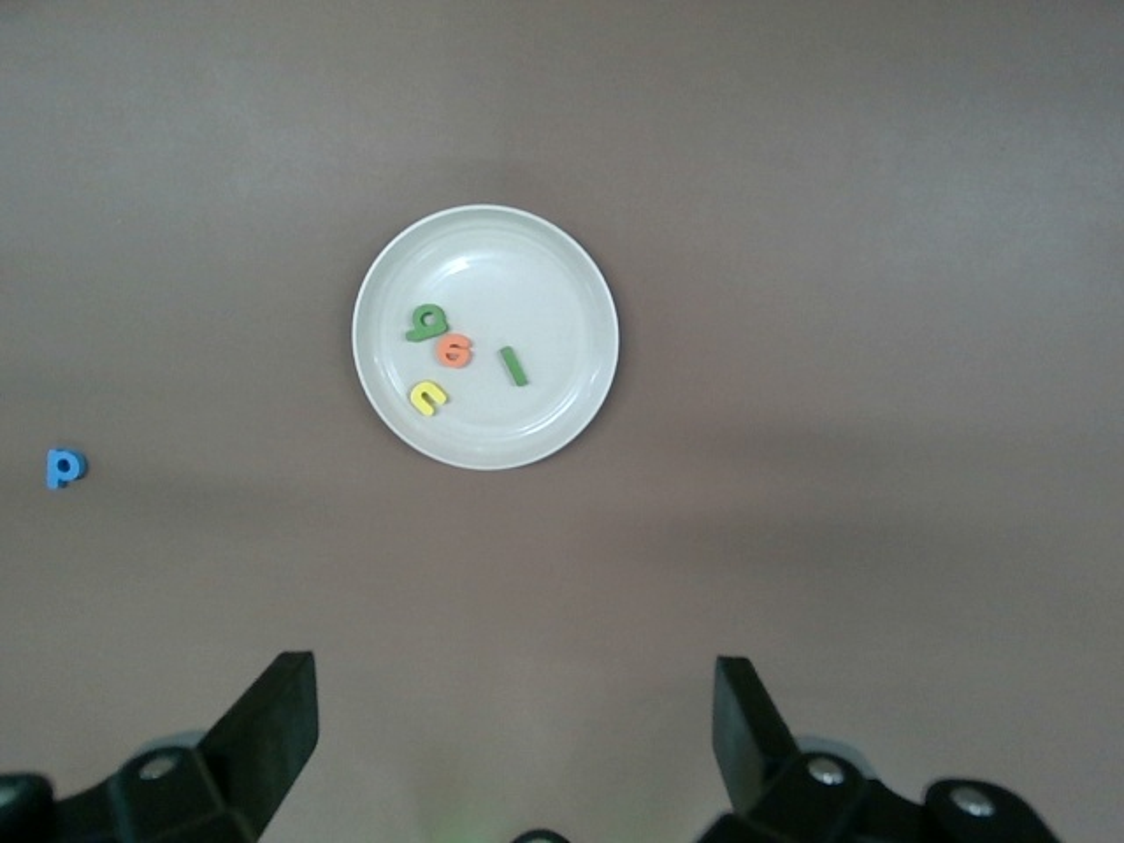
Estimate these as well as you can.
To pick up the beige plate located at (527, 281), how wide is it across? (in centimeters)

19.9

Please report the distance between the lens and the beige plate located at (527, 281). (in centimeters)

51.9

